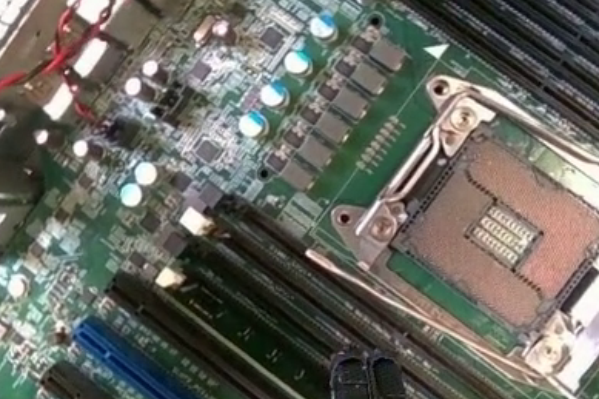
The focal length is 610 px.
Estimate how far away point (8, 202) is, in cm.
20.7
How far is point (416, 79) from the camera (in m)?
0.211
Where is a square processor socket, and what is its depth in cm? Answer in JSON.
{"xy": [498, 228], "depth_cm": 20.7}
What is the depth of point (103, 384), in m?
0.223
